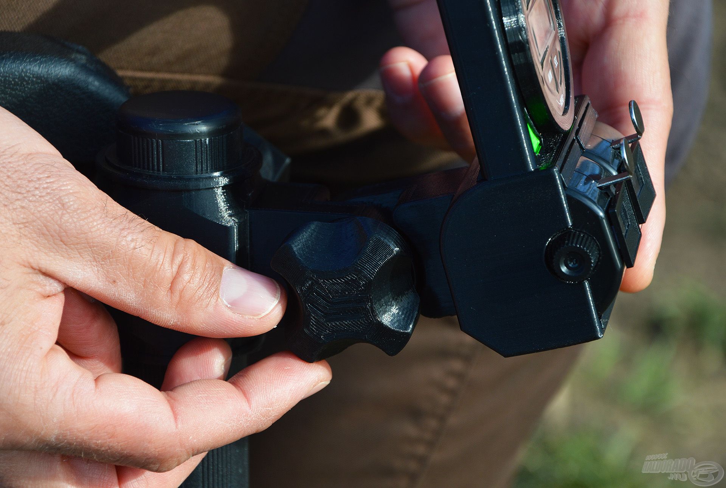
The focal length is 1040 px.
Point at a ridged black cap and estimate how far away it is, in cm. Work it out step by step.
Pixel: (179, 133)
Opposite edges: (118, 133), (242, 134)
Apparent span = √((242 - 118)² + (134 - 133)²) = 124 px
True span ≈ 3.5 cm
Distance from the camera = focal length · true span / apparent span = 1040 · 3.5 / 124 = 29.4 cm
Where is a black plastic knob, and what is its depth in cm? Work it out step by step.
Pixel: (347, 287)
Opposite edges: (299, 229), (399, 350)
Apparent span = √((399 - 299)² + (350 - 229)²) = 157 px
True span ≈ 4.5 cm
Distance from the camera = focal length · true span / apparent span = 1040 · 4.5 / 157 = 29.8 cm
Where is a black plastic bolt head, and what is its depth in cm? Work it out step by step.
Pixel: (573, 256)
Opposite edges: (547, 263), (599, 248)
Apparent span = √((599 - 547)² + (263 - 248)²) = 54 px
True span ≈ 1.4 cm
Distance from the camera = focal length · true span / apparent span = 1040 · 1.4 / 54 = 27.0 cm
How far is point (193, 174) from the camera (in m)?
0.298
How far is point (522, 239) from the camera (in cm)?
27.4
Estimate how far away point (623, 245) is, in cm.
27.7
